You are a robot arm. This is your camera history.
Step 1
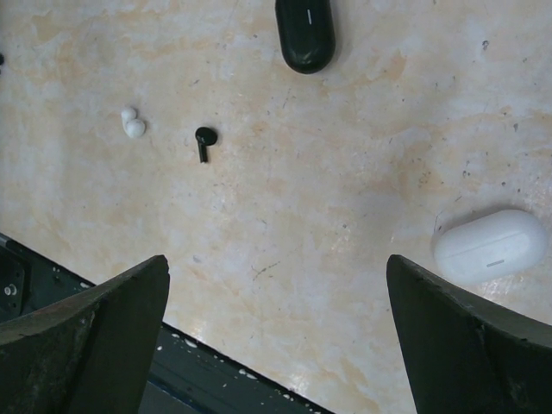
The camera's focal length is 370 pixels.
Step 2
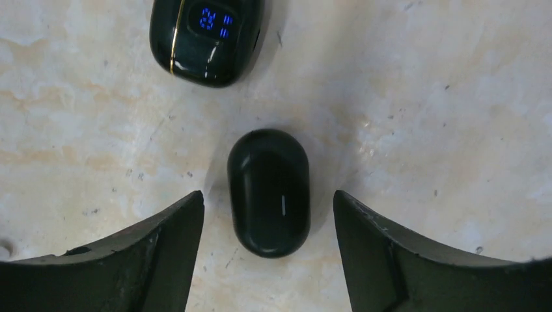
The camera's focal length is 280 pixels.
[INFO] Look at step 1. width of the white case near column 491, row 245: 3.9 cm
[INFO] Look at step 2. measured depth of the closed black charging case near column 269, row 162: 12.7 cm
